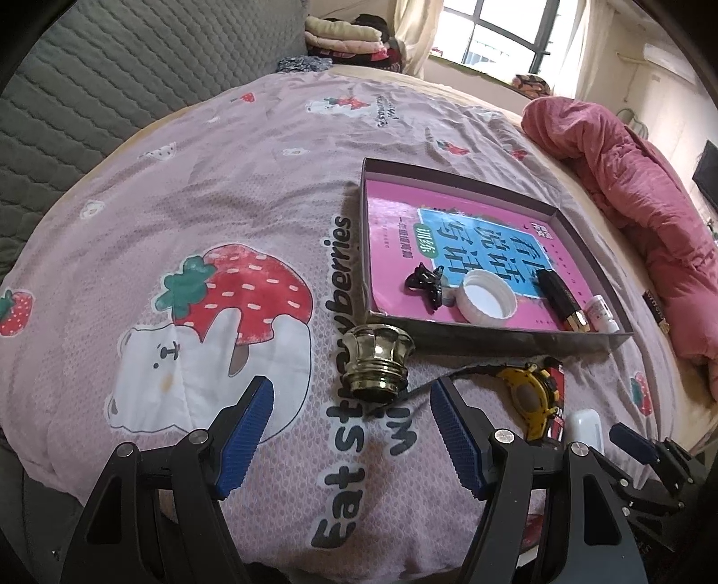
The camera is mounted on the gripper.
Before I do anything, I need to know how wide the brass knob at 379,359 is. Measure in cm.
3.2 centimetres
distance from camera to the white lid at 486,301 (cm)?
20.3 centimetres
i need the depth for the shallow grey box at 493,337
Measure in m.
0.170 metres
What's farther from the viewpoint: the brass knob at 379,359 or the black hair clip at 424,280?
the black hair clip
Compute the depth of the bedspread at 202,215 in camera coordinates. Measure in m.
0.232 metres
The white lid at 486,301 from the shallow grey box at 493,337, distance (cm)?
4.3 centimetres
